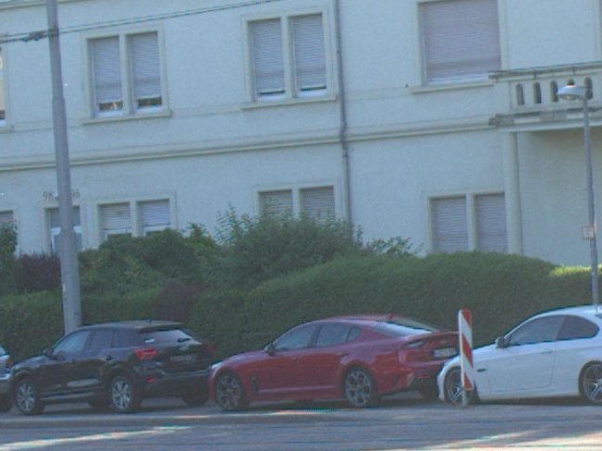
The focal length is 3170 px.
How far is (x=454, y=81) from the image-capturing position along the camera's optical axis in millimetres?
71031

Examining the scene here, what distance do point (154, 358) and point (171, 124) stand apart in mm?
22159

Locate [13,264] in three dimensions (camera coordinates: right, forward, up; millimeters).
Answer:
(-5728, 63162, -770)

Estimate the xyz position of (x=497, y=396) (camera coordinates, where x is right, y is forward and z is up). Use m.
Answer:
(2.53, 40.71, -2.18)

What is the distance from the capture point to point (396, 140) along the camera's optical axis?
71621 millimetres

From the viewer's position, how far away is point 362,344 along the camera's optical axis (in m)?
49.3

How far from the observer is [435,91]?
7105cm

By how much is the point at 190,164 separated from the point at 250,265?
46.6 feet

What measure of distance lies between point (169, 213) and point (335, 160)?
187 inches

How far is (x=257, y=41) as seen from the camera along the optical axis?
73.4m

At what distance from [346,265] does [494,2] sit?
57.5 feet

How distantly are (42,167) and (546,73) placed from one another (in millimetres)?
14573

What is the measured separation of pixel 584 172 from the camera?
227 ft

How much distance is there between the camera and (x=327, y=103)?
7249 centimetres

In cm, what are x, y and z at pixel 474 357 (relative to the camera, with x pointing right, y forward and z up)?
(258, 4696, -194)

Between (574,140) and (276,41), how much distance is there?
313 inches

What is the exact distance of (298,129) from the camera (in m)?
72.9

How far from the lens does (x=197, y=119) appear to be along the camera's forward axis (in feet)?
243
